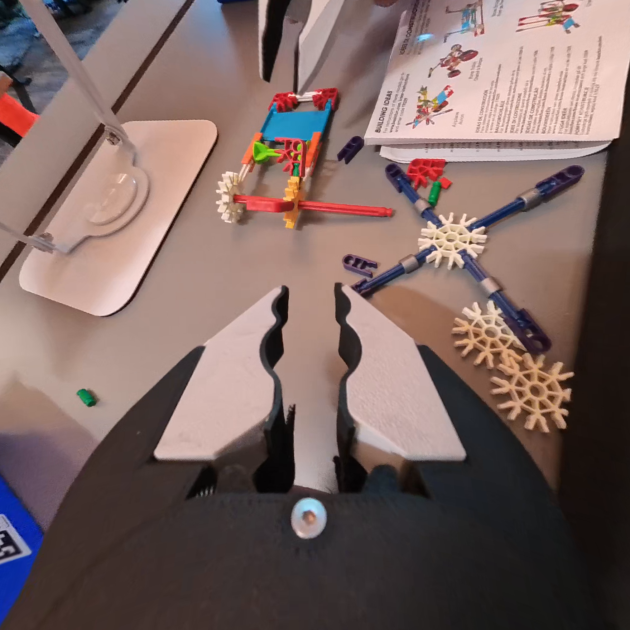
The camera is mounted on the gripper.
Which is the more distant of the spot at pixel [386, 365] and the spot at pixel [202, 67]?
=> the spot at pixel [202, 67]
Which is the more distant of the spot at pixel [473, 426] and the spot at pixel [81, 18]?
=> the spot at pixel [81, 18]
Which is the more distant of the spot at pixel [320, 421] and the spot at pixel [275, 560]?
=> the spot at pixel [320, 421]
Depth to the spot at pixel [430, 420], please.
=> 7.0 cm
How far is the spot at pixel [386, 365] away from the spot at pixel [275, 560]?
=> 5.5 cm
Give the 3D distance separating the spot at pixel [473, 426] and the spot at pixel [81, 18].
=> 496.5 cm
If you measured straight from the spot at pixel [202, 67] to the spot at pixel [320, 421] with a ruler, what would you get?
=> 43.0 cm
